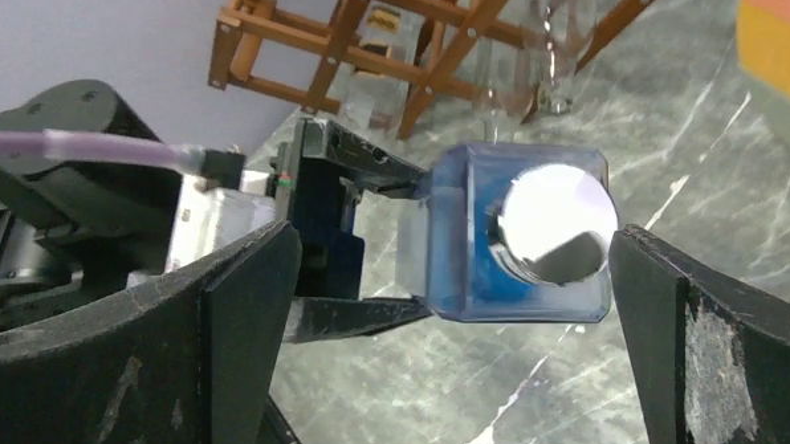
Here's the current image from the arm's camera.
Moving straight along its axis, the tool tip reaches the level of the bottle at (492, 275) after 3.5 cm.
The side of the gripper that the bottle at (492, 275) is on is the right.
